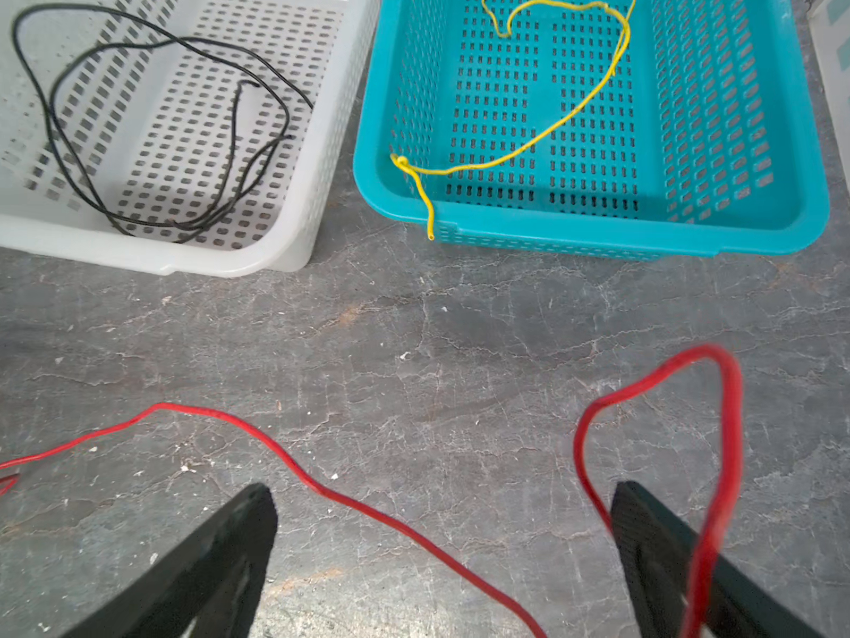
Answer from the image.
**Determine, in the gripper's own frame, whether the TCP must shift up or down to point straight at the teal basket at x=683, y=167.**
Up

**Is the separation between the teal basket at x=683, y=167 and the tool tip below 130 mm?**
No

